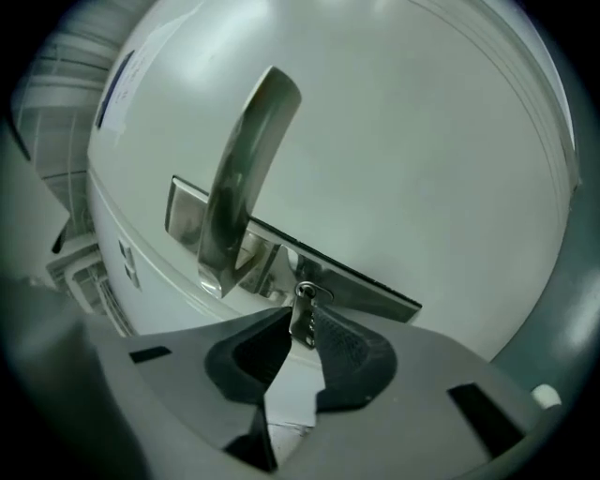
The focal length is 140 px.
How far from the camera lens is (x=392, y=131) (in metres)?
0.102

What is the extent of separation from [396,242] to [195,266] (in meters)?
0.240

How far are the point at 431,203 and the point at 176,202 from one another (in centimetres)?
28.2

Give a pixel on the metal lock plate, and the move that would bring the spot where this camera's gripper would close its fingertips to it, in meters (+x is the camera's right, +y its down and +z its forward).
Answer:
[367, 287], offset (0.076, 0.000, 0.031)

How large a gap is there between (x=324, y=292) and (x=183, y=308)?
37.8 centimetres

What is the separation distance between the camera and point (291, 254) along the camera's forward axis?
5.34 inches

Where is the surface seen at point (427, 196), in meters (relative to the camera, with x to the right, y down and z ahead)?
(0.126, -0.041, 0.113)

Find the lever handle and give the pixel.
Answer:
(236, 183)

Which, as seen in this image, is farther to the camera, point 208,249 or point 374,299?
point 374,299

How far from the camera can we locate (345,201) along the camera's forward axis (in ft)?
0.413

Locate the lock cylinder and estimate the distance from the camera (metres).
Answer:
(307, 291), 0.146 metres

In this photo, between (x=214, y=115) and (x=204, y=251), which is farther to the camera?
(x=214, y=115)

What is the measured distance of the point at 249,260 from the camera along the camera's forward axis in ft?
0.427

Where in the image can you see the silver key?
(303, 316)

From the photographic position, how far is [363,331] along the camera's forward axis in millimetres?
62

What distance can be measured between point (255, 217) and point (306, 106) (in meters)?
0.120

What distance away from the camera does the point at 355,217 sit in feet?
0.423

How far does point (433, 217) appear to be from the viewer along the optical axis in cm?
11.8

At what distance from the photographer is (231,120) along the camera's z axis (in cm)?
11.2

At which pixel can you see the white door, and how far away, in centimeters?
[402,150], 10.6 centimeters

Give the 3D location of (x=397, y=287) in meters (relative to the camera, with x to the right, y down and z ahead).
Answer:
(0.111, 0.059, 0.142)
